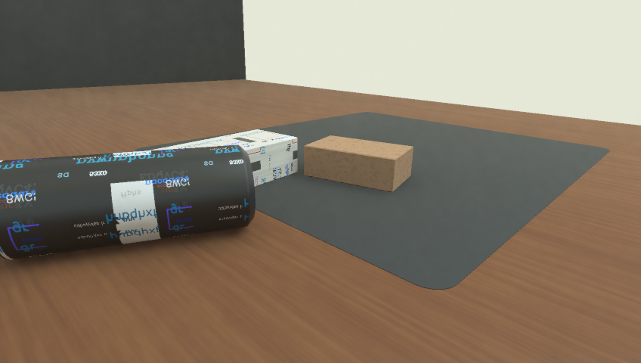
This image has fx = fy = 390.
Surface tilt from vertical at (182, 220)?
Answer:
18 degrees
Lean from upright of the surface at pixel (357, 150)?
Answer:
88 degrees
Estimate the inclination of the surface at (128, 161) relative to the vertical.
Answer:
69 degrees
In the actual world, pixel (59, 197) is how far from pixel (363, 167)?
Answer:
8.4in
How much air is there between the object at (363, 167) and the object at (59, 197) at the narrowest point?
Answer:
3.5in
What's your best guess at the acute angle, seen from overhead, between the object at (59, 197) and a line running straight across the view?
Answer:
21 degrees
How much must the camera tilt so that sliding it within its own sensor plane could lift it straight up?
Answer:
19 degrees
